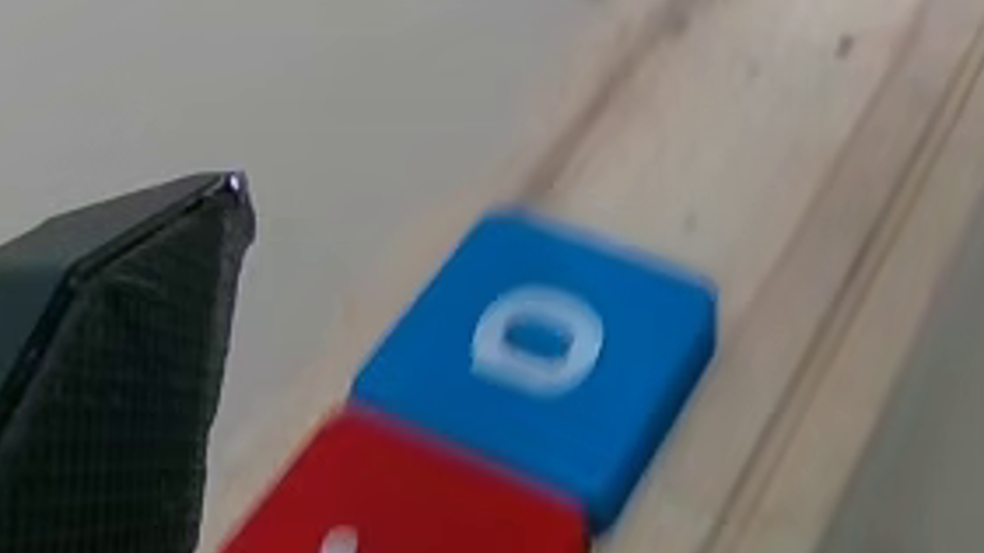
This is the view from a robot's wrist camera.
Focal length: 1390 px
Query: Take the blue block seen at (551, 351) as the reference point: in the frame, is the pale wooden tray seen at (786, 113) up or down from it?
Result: up
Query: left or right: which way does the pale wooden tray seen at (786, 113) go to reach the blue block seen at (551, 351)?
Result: left
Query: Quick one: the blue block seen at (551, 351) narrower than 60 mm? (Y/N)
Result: Y
